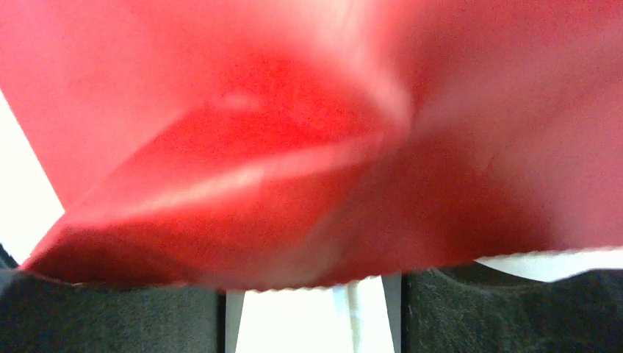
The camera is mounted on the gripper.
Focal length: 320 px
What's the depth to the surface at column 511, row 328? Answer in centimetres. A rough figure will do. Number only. 5
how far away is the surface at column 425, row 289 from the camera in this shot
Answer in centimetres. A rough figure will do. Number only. 8
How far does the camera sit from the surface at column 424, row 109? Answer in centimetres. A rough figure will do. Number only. 10
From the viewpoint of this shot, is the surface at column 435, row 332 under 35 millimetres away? no
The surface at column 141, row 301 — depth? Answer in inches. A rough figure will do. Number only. 2
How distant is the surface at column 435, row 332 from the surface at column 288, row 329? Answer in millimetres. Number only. 143
